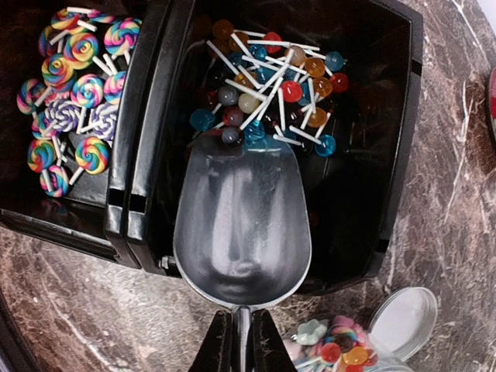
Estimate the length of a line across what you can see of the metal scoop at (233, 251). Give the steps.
Actual size: about 5.7 cm
Edges: (173, 244), (309, 261)
Size in pixels = sqrt((309 - 173)^2 + (261 - 244)^2) = 137 px
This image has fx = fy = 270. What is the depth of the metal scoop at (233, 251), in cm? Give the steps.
Depth = focal length * actual size / size in pixels = 270 * 5.7 / 137 = 11.2 cm
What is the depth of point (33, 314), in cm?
16.7
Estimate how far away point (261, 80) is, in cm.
15.5
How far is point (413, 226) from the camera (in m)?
0.20
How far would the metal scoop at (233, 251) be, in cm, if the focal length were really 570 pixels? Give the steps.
Depth = focal length * actual size / size in pixels = 570 * 5.7 / 137 = 23.7 cm
